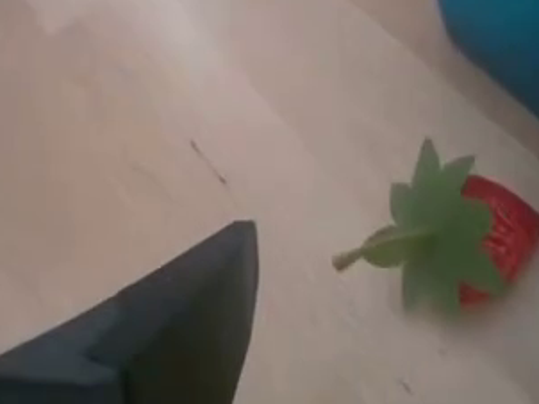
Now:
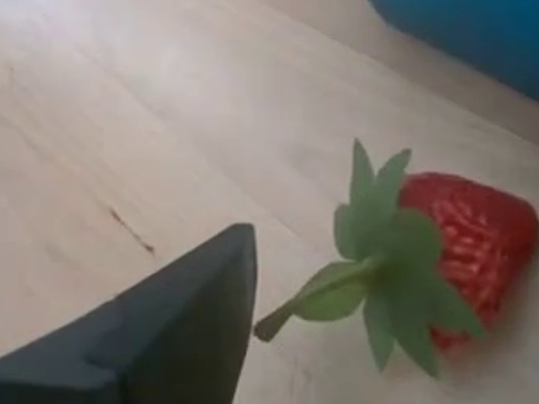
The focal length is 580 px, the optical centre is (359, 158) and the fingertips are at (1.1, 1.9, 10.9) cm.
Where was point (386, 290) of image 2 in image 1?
[428, 253]
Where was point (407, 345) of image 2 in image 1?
[435, 295]
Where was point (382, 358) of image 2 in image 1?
[410, 302]
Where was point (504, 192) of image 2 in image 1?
[524, 201]
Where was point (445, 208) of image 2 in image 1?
[492, 203]
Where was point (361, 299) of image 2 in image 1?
[406, 256]
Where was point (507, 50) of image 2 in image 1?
out of view
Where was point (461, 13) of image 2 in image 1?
[525, 59]
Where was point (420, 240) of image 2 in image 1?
[473, 221]
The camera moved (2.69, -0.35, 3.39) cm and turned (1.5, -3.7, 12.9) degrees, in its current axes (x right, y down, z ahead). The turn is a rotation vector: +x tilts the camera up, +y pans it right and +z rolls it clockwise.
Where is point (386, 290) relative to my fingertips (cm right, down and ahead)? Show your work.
Same point in image 1: (428, 253)
Lens distortion: small
Corrected for the turn = (428, 253) rotated by (-1.5, 3.7, -12.9) degrees = (488, 247)
Disparity in x = 488 − 386 = 102 px
Pixels from centre = 488 − 359 = 129 px
Depth = (focal length × move right − pixels from centre × move ahead) ÷ disparity = (580 × 2.69 − 129 × 3.39) ÷ 102 = (1560.2 − 437.31) ÷ 102 = 1122.89 ÷ 102 = 11.0 cm
Right of the camera = (x − centre x) × depth ÷ focal length = (386 − 359) × 11.0 ÷ 580 = 0.5 cm
Down from the camera = (y − centre y) × depth ÷ focal length = (290 − 158) × 11.0 ÷ 580 = 2.5 cm
Offset = (right, down, depth) − fingertips = (0.5, 2.5, 11.0) − (1.1, 1.9, 10.9) = (-0.6, 0.6, 0.1) cm
Would the fingertips close on that exact spot? yes
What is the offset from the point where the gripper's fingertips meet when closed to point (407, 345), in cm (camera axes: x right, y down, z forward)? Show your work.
Same point in image 1: (435, 295)
Lens distortion: small
Corrected for the turn = (435, 295) rotated by (-1.5, 3.7, -12.9) degrees = (505, 288)
Disparity in x = 505 − 407 = 98 px
Pixels from centre = 505 − 359 = 146 px
Depth = (focal length × move right − pixels from centre × move ahead) ÷ disparity = (580 × 2.69 − 146 × 3.39) ÷ 98 = (1560.2 − 494.94) ÷ 98 = 1065.26 ÷ 98 = 10.9 cm
Right of the camera = (x − centre x) × depth ÷ focal length = (407 − 359) × 10.9 ÷ 580 = 0.9 cm
Down from the camera = (y − centre y) × depth ÷ focal length = (345 − 158) × 10.9 ÷ 580 = 3.5 cm
Offset = (right, down, depth) − fingertips = (0.9, 3.5, 10.9) − (1.1, 1.9, 10.9) = (-0.2, 1.6, 0.0) cm
Would the fingertips close on that exact spot? maybe
